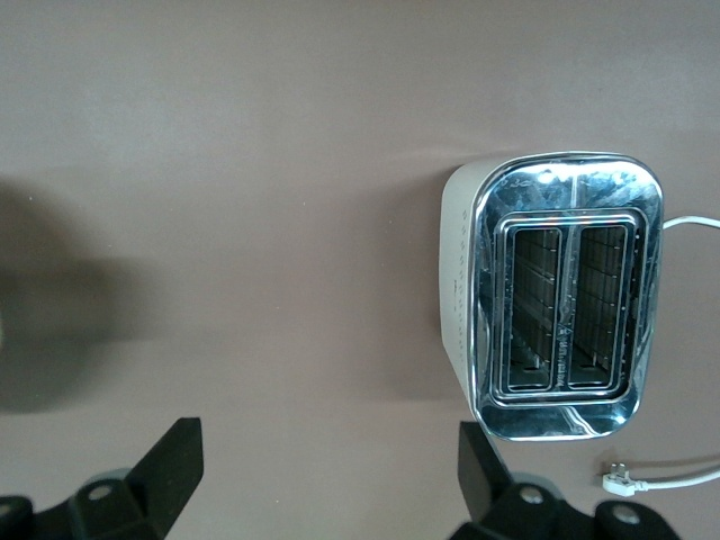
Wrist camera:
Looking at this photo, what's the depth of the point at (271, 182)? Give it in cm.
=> Approximately 51.0 cm.
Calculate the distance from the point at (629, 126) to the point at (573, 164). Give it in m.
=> My estimate is 0.235 m.
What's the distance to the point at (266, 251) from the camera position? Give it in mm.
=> Roughly 529 mm from the viewpoint.
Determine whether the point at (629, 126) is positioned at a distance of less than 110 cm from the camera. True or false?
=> true
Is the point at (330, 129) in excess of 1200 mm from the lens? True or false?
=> false
